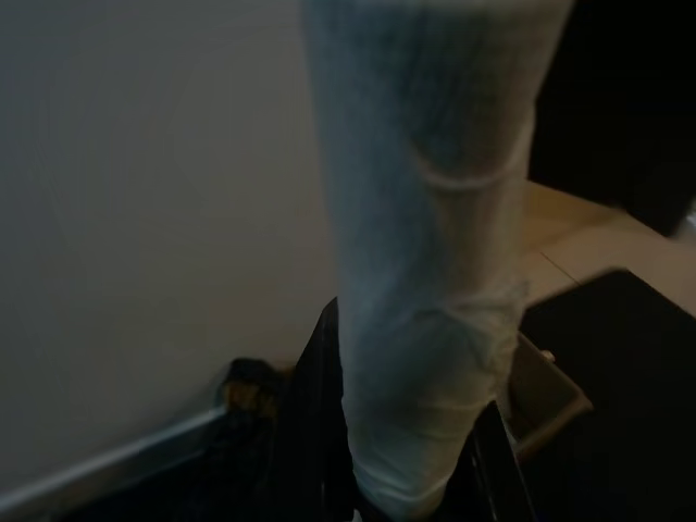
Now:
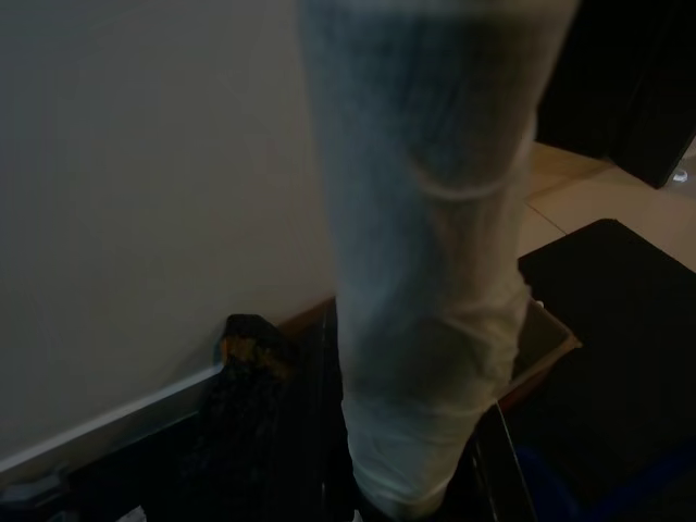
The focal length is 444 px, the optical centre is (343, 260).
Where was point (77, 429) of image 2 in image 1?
[73, 469]
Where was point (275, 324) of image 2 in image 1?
[279, 368]
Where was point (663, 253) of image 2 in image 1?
[675, 306]
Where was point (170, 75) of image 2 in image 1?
[189, 131]
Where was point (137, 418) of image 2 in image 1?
[134, 459]
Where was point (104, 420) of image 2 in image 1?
[101, 461]
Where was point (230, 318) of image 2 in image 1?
[234, 361]
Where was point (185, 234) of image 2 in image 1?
[194, 280]
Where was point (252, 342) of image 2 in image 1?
[256, 388]
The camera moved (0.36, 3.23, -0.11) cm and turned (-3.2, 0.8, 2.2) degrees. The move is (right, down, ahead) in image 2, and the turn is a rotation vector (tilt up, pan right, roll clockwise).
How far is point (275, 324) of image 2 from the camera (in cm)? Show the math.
Same point in image 1: (279, 368)
Lens distortion: small
Without the rotation = (279, 368) rotated by (3.2, -0.8, -2.2) degrees = (277, 345)
Parallax in y = 345 − 324 = 21 px
Pixels from centre = 345 − 260 = 85 px
Depth = (focal length × move down − pixels from centre × move ahead) / parallax = (444 × 3.23 − 85 × (-0.11)) / 21 = (1434.12 − (-9.35)) / 21 = 1443.47 / 21 = 68.7 cm
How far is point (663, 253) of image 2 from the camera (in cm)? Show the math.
Same point in image 1: (675, 306)
Lens distortion: too large to triangulate
Depth by eye ≈ 92.1 cm
